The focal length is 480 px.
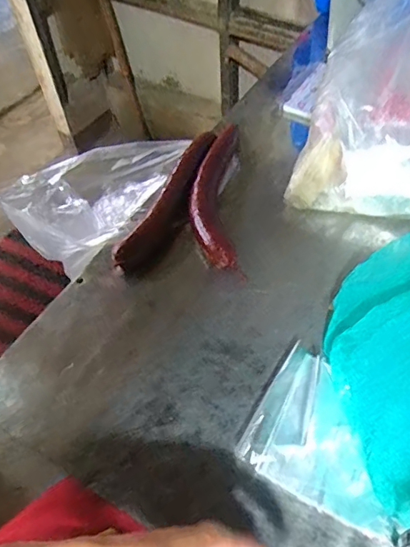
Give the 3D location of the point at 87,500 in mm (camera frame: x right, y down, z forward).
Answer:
(-124, 241, 511)

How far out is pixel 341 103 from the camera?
0.686 m

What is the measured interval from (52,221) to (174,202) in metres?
0.236

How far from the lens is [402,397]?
0.502 m

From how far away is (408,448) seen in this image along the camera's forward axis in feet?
1.597

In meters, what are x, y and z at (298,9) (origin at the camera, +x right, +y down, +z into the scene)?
(0.255, -0.718, 1.337)

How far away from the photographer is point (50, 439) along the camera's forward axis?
552 millimetres

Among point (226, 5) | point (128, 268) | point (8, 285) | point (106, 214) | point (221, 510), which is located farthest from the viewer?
point (8, 285)

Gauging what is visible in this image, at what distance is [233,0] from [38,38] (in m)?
0.692

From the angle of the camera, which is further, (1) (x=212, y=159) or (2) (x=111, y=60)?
(2) (x=111, y=60)

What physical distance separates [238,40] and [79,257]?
0.971 m

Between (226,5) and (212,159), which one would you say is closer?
(212,159)

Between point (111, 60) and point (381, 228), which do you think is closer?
point (381, 228)

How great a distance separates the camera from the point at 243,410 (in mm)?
547

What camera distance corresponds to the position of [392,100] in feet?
2.153

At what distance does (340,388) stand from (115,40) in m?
1.573

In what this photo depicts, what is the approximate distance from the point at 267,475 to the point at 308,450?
2.12 inches

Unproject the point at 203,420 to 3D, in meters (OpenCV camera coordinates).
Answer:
(-0.001, 0.167, 0.545)

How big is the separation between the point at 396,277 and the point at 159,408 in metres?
0.323

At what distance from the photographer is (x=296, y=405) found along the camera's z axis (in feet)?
1.746

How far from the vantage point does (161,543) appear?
343mm

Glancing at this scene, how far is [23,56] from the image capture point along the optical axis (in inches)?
89.99

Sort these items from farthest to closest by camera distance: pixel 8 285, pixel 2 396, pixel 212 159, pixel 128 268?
pixel 8 285 → pixel 212 159 → pixel 128 268 → pixel 2 396
